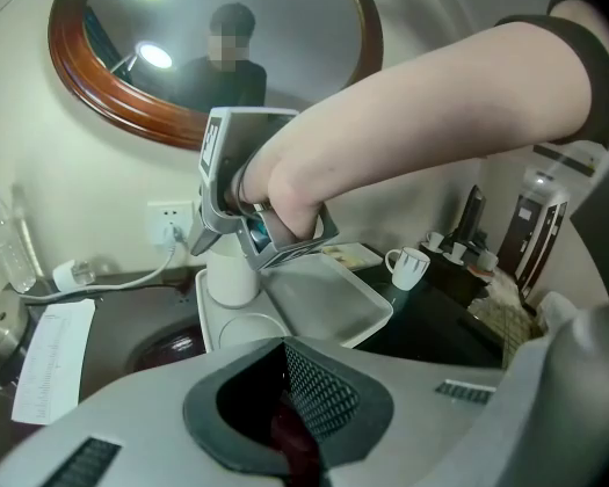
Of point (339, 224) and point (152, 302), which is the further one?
point (339, 224)

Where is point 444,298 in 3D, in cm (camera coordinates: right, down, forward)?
(40.3, 15.3, 42.3)

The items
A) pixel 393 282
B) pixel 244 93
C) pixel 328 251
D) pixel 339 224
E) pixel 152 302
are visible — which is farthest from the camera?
pixel 339 224

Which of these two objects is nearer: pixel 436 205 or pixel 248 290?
pixel 248 290

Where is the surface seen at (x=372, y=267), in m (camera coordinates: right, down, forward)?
(0.203, 0.069, 0.505)

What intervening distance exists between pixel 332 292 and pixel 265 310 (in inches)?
5.73

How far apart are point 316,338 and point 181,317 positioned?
20.8cm

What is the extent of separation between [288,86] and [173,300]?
0.476 metres

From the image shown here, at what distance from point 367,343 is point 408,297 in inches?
8.42

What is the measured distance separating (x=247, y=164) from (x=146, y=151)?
272 millimetres

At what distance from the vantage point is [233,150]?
120 mm

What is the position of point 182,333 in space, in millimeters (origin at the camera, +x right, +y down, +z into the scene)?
(-169, 128, 195)

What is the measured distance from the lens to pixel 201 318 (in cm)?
19.9

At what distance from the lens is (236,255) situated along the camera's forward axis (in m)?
0.212

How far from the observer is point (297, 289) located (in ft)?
1.084

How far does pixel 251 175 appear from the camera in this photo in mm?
126

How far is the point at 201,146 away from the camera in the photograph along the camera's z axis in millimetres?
258

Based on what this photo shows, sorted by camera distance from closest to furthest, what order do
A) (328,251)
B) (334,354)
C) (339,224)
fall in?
(334,354)
(328,251)
(339,224)

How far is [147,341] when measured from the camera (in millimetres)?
162

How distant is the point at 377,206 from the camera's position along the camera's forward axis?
0.645 meters

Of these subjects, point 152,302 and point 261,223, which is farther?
point 152,302

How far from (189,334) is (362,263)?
0.439 metres

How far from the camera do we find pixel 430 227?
1104mm
